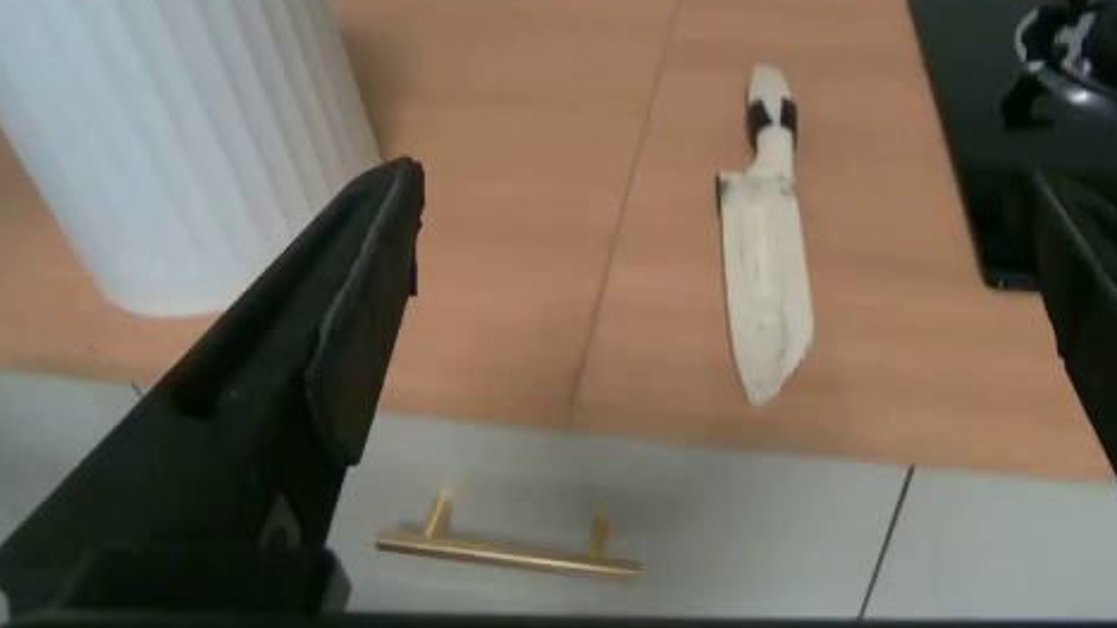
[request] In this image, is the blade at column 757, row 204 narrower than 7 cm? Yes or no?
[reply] yes
